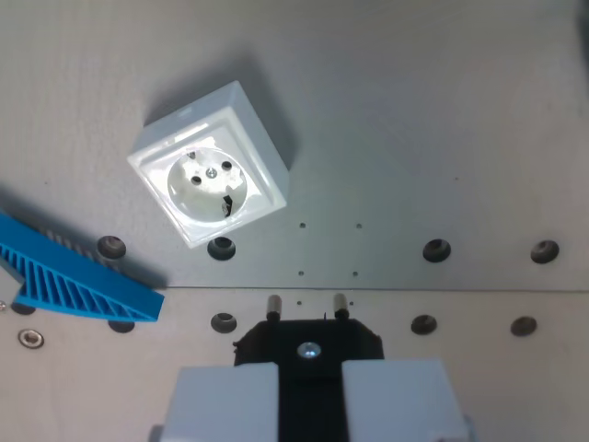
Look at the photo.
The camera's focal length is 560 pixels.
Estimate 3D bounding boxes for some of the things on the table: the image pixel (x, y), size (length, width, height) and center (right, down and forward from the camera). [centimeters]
1. white power socket: [212, 165], [6.1, 6.0, 5.1], [-4.3, -3.3, 30.4] cm

